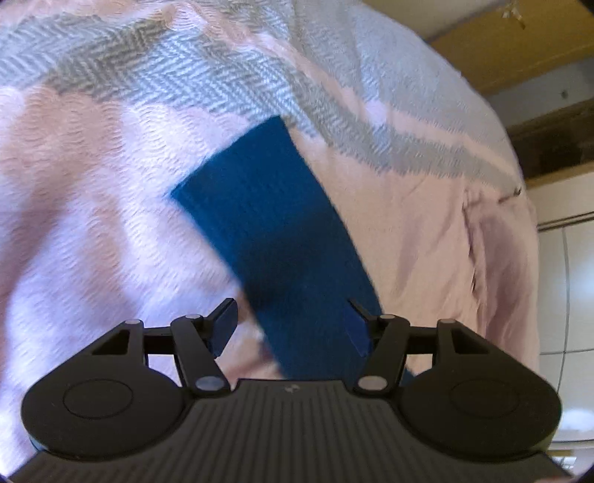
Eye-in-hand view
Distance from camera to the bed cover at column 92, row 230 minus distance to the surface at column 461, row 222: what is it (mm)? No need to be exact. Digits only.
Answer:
-270
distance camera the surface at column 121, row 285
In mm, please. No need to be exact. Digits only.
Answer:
124
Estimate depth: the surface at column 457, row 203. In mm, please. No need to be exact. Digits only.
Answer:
386
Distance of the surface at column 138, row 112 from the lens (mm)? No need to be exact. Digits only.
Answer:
131
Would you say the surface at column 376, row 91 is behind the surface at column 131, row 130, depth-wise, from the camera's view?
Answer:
Yes.
